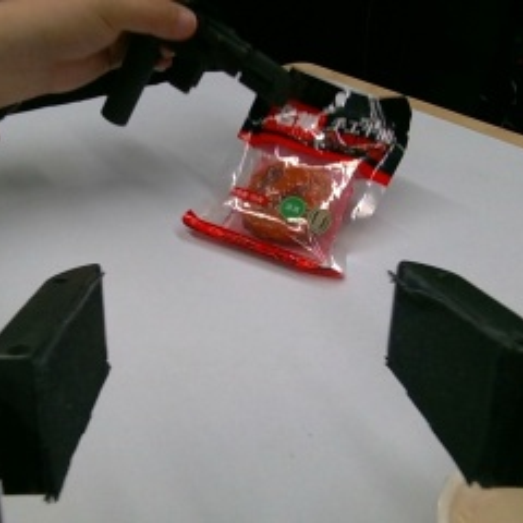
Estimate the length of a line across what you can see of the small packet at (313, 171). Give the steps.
Actual size ~ 11.4 cm
Edge pixels: (238, 132), (375, 203)
Size in the image = sqrt((375 - 238)**2 + (203 - 132)**2) = 154 px
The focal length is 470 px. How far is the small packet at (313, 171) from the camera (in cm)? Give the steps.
Distance from the camera = focal length * actual size / size in the image = 470 * 11.4 / 154 = 34.8 cm
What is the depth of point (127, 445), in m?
0.21
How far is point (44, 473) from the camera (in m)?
0.07
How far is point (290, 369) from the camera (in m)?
0.24
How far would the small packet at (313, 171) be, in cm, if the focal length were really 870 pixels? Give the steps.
Distance from the camera = focal length * actual size / size in the image = 870 * 11.4 / 154 = 64.4 cm
